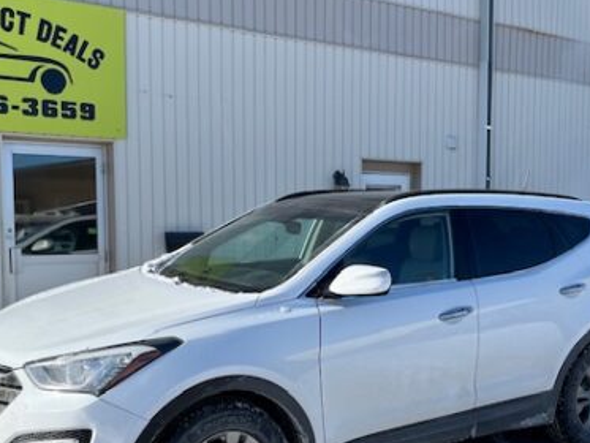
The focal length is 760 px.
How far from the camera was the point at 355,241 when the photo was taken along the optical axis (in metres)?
4.03

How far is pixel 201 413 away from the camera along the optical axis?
338 cm

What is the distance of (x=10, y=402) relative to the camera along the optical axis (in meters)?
3.31

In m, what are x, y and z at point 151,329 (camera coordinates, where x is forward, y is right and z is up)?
(3.36, -0.64, -0.48)

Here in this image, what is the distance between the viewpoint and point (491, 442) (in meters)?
5.20

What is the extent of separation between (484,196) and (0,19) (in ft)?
16.2

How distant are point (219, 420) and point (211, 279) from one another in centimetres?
94

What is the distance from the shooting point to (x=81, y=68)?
7.65 metres

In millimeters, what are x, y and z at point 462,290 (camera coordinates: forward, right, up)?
(4297, 955, -393)

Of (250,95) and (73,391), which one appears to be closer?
(73,391)

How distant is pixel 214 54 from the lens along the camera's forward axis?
27.7ft

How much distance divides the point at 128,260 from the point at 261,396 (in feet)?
15.4

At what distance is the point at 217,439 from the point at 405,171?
7.17 m

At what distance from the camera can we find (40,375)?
3.28 metres

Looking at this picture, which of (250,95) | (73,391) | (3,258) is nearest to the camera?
(73,391)

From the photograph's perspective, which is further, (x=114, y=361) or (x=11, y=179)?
(x=11, y=179)

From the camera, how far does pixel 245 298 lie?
12.0 ft

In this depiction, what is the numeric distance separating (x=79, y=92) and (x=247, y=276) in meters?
4.34

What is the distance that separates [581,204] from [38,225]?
512 cm

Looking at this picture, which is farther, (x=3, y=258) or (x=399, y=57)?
(x=399, y=57)

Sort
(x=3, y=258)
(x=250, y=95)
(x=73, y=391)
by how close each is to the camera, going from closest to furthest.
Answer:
(x=73, y=391), (x=3, y=258), (x=250, y=95)

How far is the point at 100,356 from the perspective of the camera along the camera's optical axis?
3250 millimetres

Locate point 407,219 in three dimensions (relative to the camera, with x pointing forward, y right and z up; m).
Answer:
(4.34, 0.64, 0.01)
